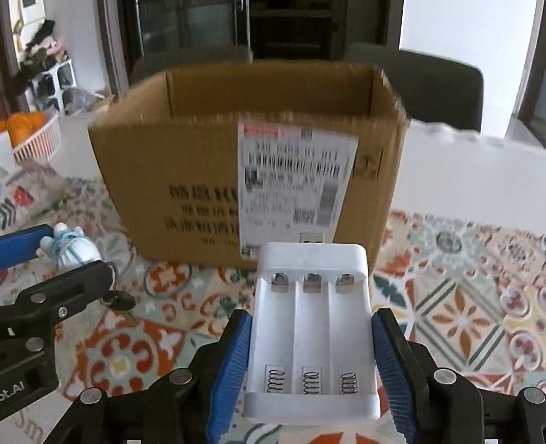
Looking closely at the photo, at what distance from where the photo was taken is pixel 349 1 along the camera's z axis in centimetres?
121.7

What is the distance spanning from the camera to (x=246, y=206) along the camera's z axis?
23.4cm

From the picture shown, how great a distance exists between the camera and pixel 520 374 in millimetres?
177

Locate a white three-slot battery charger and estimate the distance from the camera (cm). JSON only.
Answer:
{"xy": [312, 334], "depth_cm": 11.5}

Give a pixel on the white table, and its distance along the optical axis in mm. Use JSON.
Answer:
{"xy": [486, 171], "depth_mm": 409}

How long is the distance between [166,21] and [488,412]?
1883mm

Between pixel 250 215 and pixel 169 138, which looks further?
pixel 250 215

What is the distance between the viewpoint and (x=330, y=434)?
0.174m

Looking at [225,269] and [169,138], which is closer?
[169,138]

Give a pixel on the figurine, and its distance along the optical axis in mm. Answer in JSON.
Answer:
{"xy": [70, 245], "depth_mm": 130}

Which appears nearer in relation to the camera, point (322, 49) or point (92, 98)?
point (92, 98)

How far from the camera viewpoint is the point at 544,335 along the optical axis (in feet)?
0.648

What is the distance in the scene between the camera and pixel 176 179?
0.227m

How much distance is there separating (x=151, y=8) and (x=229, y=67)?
159.5cm

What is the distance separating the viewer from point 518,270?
0.259 metres

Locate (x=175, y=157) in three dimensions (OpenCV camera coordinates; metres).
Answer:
(-0.070, -0.046, 0.214)

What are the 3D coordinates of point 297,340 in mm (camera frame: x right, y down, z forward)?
(9, 45, 113)

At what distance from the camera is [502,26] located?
0.883 meters

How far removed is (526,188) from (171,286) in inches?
20.15

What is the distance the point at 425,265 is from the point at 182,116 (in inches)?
12.31
